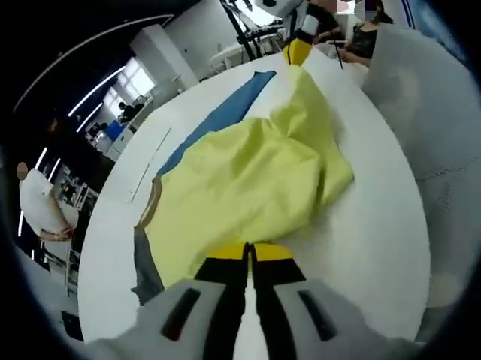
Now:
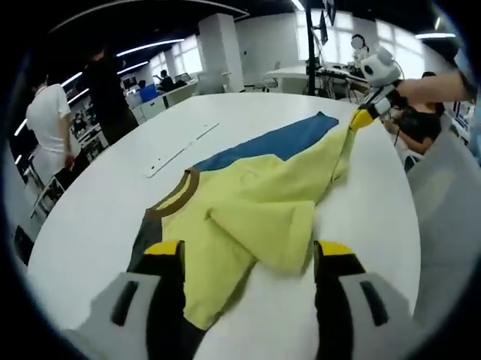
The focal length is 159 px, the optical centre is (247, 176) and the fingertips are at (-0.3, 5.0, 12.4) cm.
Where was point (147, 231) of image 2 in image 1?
[139, 244]
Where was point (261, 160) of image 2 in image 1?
[202, 142]
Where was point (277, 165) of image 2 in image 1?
[216, 139]
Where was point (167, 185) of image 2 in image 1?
[144, 201]
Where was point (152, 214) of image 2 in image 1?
[138, 228]
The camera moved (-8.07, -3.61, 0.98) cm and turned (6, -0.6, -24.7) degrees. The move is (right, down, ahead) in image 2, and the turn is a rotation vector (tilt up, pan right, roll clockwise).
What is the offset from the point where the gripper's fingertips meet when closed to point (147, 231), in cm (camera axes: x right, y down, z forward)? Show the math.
Same point in image 1: (139, 244)
Lens distortion: too large to triangulate
Estimated depth ≈ 21.0 cm
Right of the camera ≈ -16.3 cm
Down from the camera ≈ 9.0 cm
From the fingertips = (right, down, depth) - fingertips = (-16.3, 9.0, 21.0) - (-0.3, 5.0, 12.4) = (-16.0, 4.0, 8.6) cm
If I closed now, would that point be between the fingertips? no
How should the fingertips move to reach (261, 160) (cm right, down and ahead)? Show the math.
Same point in image 1: (202, 142)
Lens distortion: small
Without the rotation = (202, 142) rotated by (-6, 0.6, 24.7) degrees = (219, 144)
Disparity in x = 219 - 261 = -42 px
Pixels from centre = 219 - 247 = -28 px
Depth = (focal length × move right - pixels from centre × move ahead) / disparity = (159 × (-8.07) - (-28) × 0.98) / (-42) = (-1283.13 - (-27.44)) / (-42) = -1255.69 / (-42) = 29.9 cm
Right of the camera = (x - centre x) × depth / focal length = (261 - 247) × 29.9 / 159 = 2.6 cm
Down from the camera = (y - centre y) × depth / focal length = (160 - 176) × 29.9 / 159 = -3.0 cm
From the fingertips = (right, down, depth) - fingertips = (2.6, -3.0, 29.9) - (-0.3, 5.0, 12.4) = (2.9, -8.0, 17.5) cm
If I closed now, would that point be between the fingertips? no
